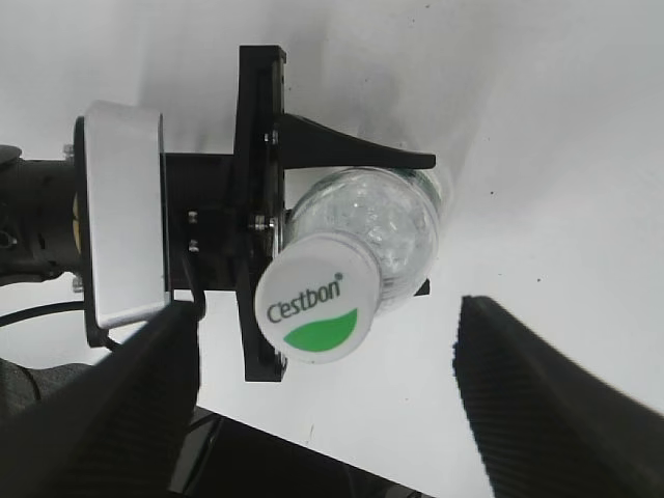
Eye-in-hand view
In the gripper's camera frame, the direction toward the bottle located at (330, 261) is up.
